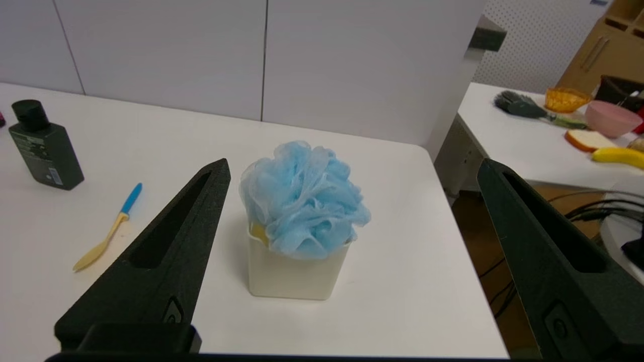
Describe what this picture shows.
Two dark gripper fingers frame a white table with a light blue bath pouf in a cream-white container, a dark bottle and a blue-tipped utensil to the left, and another table with bowls and other items in the background at the right.
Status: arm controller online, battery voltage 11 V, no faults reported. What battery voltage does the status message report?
The status message reports a battery voltage of 11 V.
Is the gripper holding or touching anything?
No, the gripper is open and there is nothing held between its fingers.
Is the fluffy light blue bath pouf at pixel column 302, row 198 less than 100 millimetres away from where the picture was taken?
no
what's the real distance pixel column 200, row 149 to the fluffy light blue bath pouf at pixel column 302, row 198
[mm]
416 millimetres
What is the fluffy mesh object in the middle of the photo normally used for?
It is normally used for lathering soap and scrubbing the body when washing.
